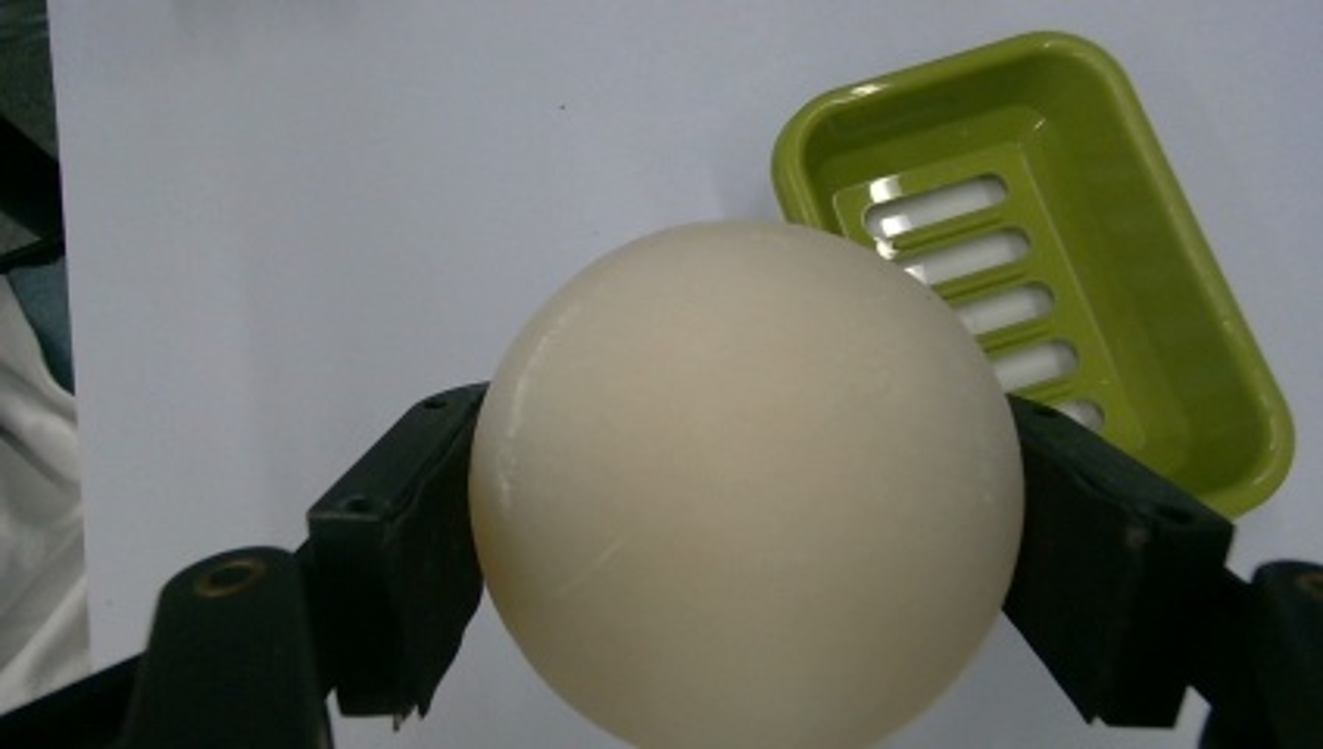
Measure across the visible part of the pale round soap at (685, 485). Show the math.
True size ≈ 6.4 cm
Opposite edges: (472, 485), (1021, 485)
Apparent size = 1021 - 472 = 549 px
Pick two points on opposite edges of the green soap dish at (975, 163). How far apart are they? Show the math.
True size ≈ 12.0 cm
Opposite edges: (875, 79), (1280, 396)
Apparent size = √((1280 - 875)² + (396 - 79)²) = 514 px
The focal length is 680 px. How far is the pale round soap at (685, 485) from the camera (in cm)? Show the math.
Depth = focal length × true size / apparent size = 680 × 6.4 / 549 = 7.9 cm
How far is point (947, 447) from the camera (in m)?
0.074
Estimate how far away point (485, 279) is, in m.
0.212
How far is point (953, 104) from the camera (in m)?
0.184
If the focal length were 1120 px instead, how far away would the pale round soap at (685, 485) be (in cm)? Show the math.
Depth = focal length × true size / apparent size = 1120 × 6.4 / 549 = 13.1 cm
